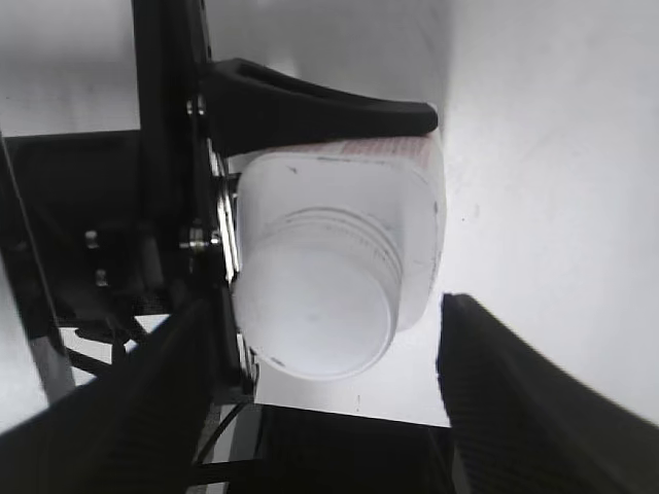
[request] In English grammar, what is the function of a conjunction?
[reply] A conjunction joins words, phrases, or clauses together.
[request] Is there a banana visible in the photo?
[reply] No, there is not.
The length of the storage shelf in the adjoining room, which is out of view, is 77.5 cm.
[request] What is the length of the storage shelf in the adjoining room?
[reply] 77.5 cm
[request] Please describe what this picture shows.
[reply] The picture shows a white bottle with a round white cap on a pale surface, with black mechanical parts on the left and dark gripper fingers at the bottom.
[request] Do you think pixel (x=560, y=289) or pixel (x=23, y=292) is closer to the camera? Tell me briefly.
[reply] Pixel (x=23, y=292) is nearer the lens.
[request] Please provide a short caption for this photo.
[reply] Black gripper beside a white capped bottle
